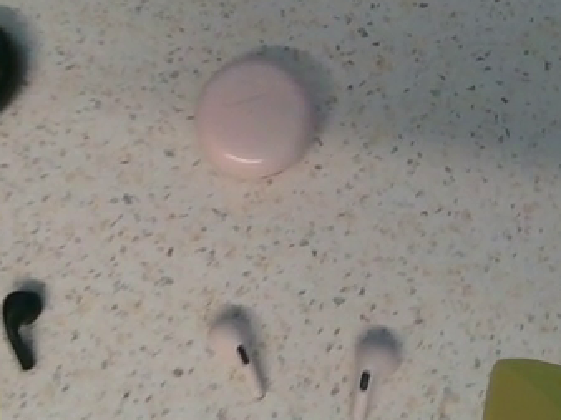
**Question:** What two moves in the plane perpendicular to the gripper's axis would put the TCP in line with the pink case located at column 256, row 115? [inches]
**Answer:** Move 0.3 in right and 1.2 in down.

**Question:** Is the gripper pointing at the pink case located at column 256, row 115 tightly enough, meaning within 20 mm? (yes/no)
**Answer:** No.

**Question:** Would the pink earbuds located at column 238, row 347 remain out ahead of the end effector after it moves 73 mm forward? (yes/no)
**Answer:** Yes.

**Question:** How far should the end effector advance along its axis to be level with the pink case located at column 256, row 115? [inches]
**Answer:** 6.7 in more.

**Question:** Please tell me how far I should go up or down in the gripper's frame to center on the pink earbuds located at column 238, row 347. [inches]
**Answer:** It's 4.1 in down in the gripper's frame.

